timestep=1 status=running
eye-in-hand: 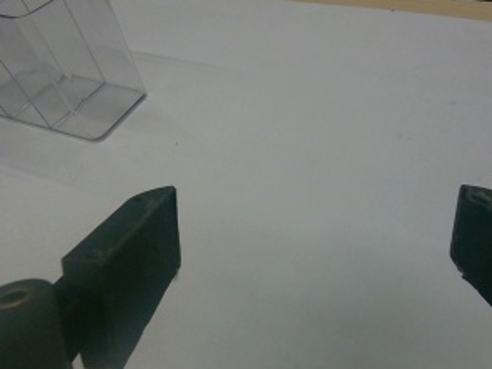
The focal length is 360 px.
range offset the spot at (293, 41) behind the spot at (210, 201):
101 millimetres
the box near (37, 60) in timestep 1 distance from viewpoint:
207 millimetres
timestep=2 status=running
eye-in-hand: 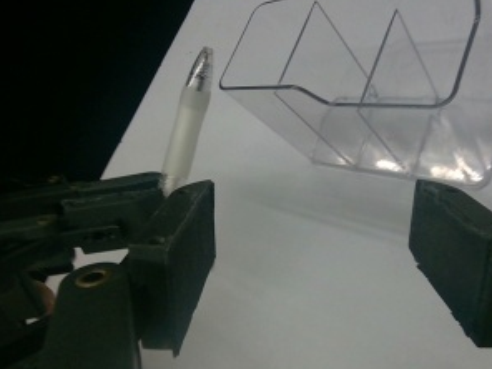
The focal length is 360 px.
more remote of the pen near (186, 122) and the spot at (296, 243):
the spot at (296, 243)
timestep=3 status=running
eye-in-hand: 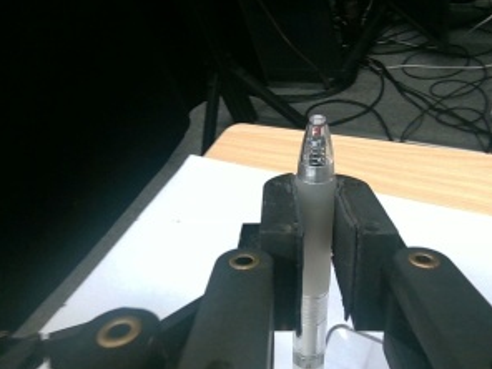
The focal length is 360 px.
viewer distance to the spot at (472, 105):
1220 millimetres
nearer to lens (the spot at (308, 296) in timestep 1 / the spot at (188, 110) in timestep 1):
the spot at (308, 296) in timestep 1
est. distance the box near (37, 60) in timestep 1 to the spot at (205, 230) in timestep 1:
130 millimetres
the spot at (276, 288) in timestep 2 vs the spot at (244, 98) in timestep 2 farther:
the spot at (276, 288) in timestep 2
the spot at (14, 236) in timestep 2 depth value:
153 millimetres
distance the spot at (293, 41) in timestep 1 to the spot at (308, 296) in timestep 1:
228 millimetres
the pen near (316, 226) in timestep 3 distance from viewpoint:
100 millimetres
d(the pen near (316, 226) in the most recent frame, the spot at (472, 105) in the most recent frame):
1407 millimetres
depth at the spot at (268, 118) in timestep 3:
1603 millimetres
